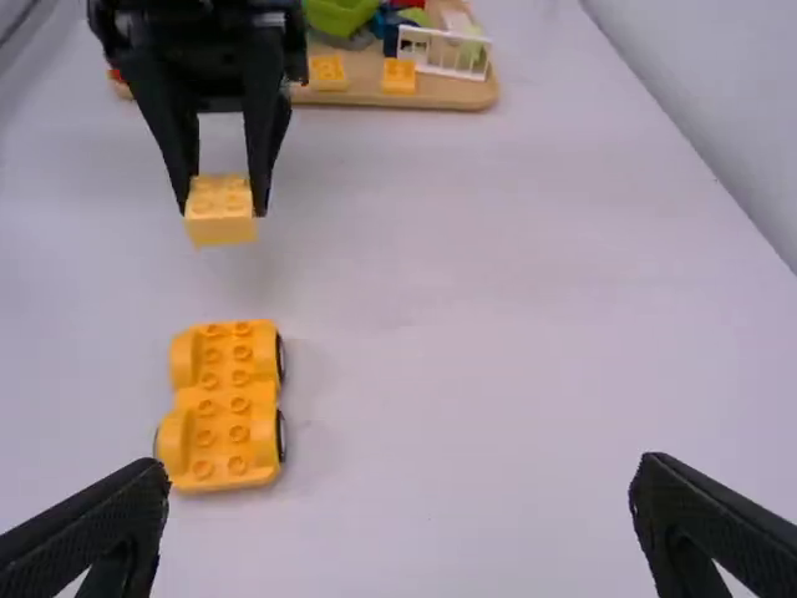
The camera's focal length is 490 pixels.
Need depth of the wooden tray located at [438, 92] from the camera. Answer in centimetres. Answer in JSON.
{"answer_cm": 49.8}
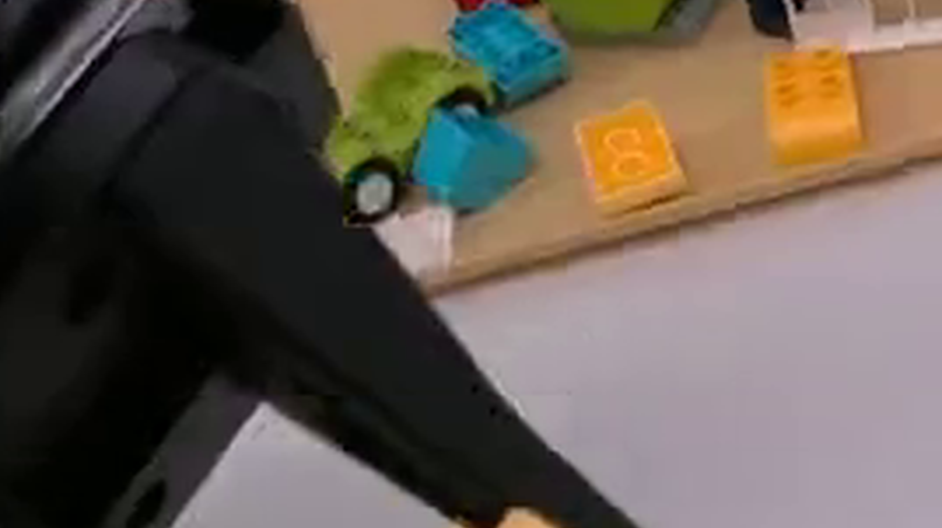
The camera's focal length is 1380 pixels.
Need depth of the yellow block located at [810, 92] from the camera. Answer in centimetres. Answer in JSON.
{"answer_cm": 50.5}
